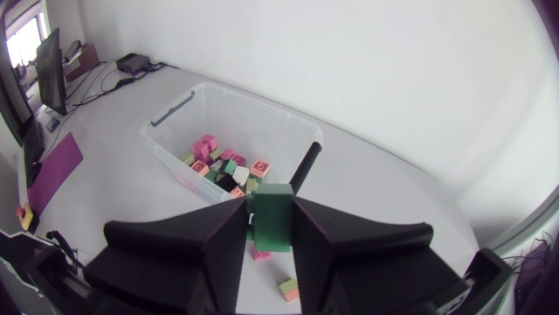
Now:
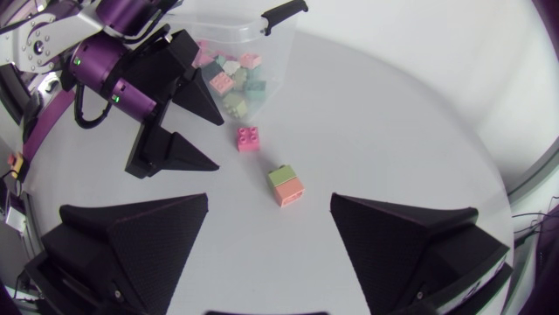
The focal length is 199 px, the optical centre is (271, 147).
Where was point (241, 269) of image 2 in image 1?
out of view
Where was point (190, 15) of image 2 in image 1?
[201, 110]
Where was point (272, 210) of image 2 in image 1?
[280, 303]
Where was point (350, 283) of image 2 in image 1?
out of view
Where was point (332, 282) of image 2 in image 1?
out of view
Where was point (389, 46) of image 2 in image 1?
[387, 134]
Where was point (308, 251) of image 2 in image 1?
out of view
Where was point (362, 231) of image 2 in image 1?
on the gripper
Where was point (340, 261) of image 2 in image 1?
out of view
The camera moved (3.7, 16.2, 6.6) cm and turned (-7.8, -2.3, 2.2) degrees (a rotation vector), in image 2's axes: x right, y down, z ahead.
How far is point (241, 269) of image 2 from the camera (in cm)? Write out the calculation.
Same point in image 1: out of view, so can't triangulate
Depth ≈ 20.7 cm
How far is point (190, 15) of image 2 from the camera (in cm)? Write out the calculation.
Same point in image 1: (201, 110)
Lens distortion: too large to triangulate
Depth ≈ 35.0 cm
